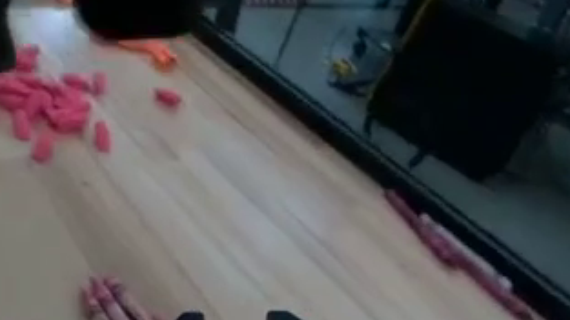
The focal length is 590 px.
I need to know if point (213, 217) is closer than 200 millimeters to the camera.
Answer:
no
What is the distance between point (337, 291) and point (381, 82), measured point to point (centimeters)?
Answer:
I get 225.6 centimeters.
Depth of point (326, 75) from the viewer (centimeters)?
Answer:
That's 303.2 centimeters.
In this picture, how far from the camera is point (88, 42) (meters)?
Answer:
I'd say 0.580 meters.
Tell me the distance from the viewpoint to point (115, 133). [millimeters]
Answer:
Roughly 457 millimeters from the viewpoint.
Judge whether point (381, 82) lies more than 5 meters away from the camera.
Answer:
no
